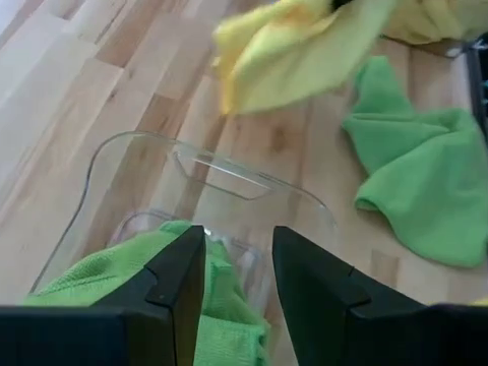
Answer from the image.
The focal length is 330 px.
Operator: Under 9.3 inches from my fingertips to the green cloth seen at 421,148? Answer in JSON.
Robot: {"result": false}
